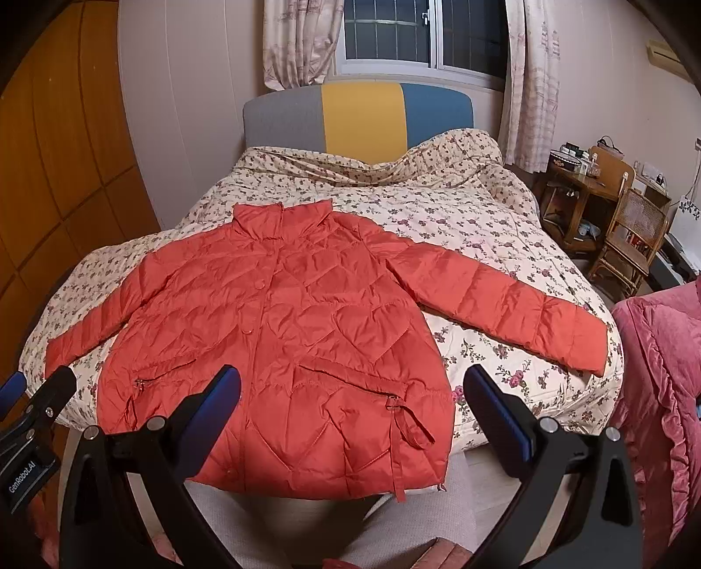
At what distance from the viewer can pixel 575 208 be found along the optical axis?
1.240m

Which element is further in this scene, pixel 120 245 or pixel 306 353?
pixel 120 245

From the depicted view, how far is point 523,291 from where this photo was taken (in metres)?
0.420

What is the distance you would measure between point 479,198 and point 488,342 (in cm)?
73.2

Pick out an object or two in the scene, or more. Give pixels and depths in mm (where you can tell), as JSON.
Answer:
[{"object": "orange quilted jacket", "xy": [285, 342], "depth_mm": 323}, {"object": "floral quilt", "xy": [460, 219], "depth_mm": 657}, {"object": "pink quilt", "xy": [657, 372]}]

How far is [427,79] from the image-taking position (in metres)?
1.154

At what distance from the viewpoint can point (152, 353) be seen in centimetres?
29.2

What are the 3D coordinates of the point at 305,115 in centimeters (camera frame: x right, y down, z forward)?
(-20.5, -81.3, 103.9)

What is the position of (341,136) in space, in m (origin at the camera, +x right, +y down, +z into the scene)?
(-0.037, -0.712, 1.090)

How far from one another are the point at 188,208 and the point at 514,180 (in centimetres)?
199.3

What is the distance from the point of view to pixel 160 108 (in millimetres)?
1094

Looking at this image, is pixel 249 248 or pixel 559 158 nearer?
pixel 249 248

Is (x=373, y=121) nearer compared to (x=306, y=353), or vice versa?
(x=306, y=353)

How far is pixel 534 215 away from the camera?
34.84 inches

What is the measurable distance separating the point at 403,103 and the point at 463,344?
118.6 centimetres

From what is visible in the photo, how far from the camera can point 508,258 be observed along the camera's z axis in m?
0.540

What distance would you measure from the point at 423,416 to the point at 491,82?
185.9 centimetres

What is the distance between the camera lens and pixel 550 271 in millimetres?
509
